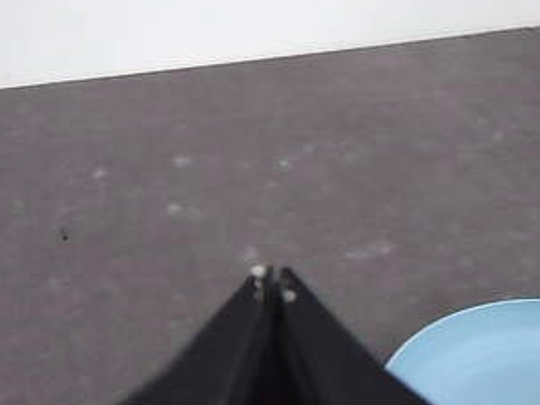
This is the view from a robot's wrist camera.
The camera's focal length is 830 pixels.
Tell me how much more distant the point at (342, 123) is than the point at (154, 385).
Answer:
Approx. 0.618 m
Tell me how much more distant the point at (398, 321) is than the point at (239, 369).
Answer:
Approx. 0.390 m
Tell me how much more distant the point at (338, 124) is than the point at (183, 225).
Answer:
Approx. 0.133 m
